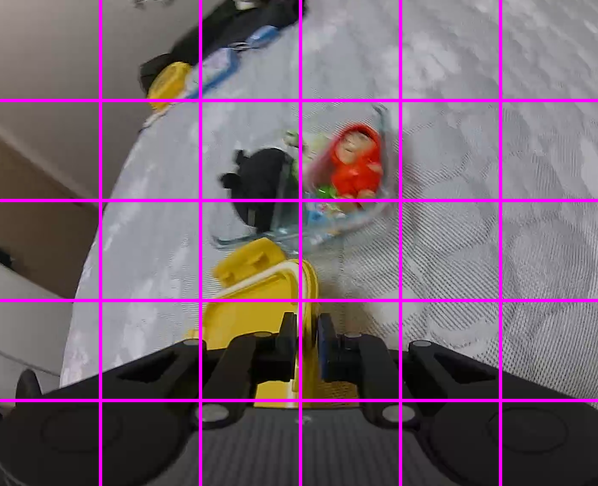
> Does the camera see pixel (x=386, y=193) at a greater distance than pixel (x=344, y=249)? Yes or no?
No
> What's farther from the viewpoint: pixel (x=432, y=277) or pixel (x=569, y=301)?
Pixel (x=432, y=277)
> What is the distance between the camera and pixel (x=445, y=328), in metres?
Approximately 0.206 m
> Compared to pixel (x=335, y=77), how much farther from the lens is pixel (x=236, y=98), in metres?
Approximately 0.141 m
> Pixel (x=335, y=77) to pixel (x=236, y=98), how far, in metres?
Approximately 0.231 m
